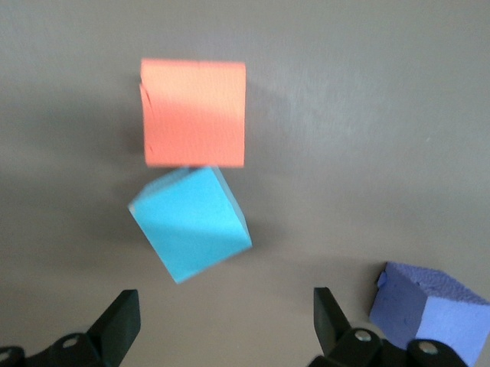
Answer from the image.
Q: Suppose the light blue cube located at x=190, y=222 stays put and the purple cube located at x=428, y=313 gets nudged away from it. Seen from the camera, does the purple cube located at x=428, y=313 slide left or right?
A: right
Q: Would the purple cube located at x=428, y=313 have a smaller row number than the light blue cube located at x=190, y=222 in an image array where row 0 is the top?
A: no
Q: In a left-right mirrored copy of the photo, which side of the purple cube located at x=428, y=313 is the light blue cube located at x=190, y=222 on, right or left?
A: right
